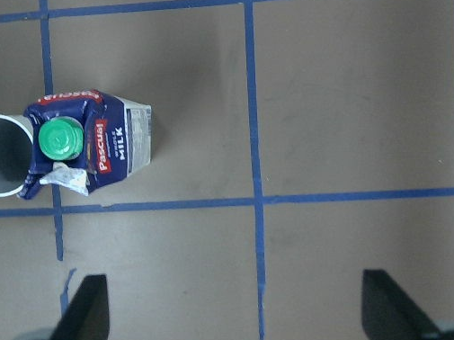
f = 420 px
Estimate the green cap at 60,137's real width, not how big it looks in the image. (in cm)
3.1 cm.
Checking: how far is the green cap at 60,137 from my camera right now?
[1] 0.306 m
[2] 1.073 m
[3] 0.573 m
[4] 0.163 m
1
